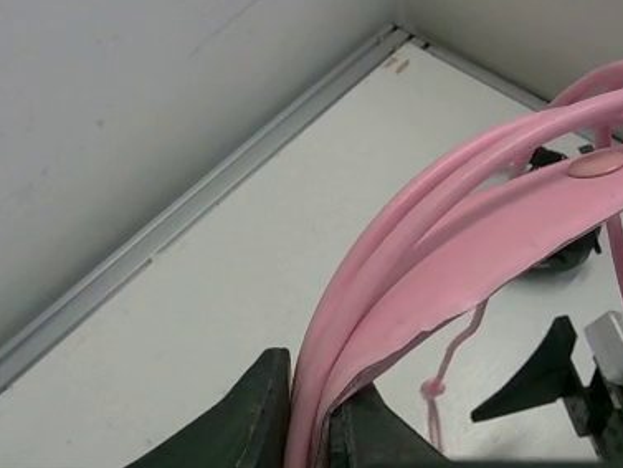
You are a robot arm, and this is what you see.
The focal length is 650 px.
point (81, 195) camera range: 73.1cm
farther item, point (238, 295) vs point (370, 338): Point (238, 295)
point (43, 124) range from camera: 65.0cm
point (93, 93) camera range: 67.4cm
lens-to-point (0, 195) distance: 65.4cm
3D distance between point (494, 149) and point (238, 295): 62.2cm
